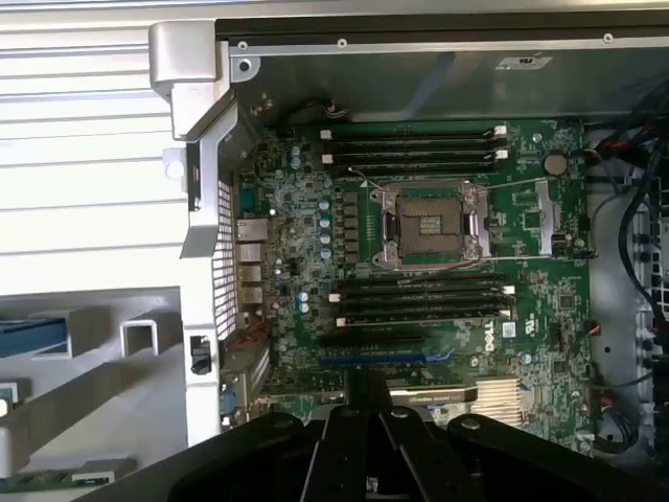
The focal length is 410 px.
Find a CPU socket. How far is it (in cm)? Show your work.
Pixel: (433, 222)
Endpoints: (380, 227), (485, 223)
Size in the image = √((485 - 380)² + (227 - 223)²) = 105 px
Actual size ≈ 9.0 cm
Distance from the camera = focal length · actual size / size in the image = 410 · 9.0 / 105 = 35.1 cm
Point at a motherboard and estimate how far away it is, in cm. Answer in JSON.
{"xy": [416, 251], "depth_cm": 35.8}
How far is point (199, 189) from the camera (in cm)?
22.1
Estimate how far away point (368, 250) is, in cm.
35.9
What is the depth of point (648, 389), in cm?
36.1
